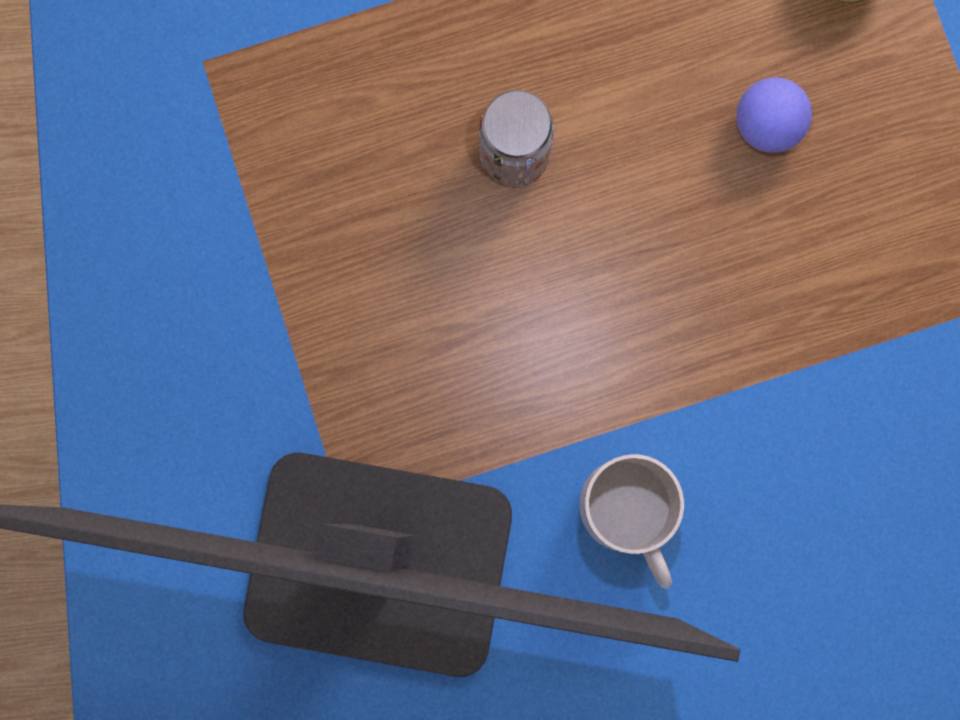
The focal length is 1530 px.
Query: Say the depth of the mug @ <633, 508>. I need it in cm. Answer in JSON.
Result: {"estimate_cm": 136}
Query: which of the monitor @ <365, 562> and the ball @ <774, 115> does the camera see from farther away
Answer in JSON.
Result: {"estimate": "ball"}
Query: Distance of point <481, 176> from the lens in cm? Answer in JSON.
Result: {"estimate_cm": 140}
